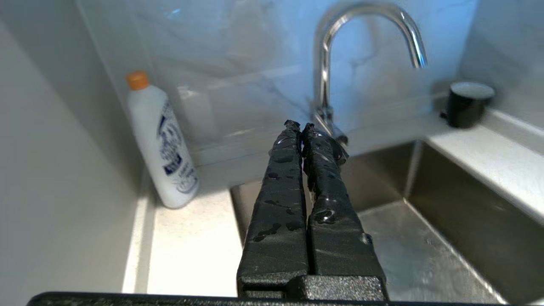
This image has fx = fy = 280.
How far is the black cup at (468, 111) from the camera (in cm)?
68.5
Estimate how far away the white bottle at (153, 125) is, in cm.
52.1
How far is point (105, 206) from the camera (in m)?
0.426
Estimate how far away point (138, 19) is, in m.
0.491
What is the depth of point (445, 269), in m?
0.621
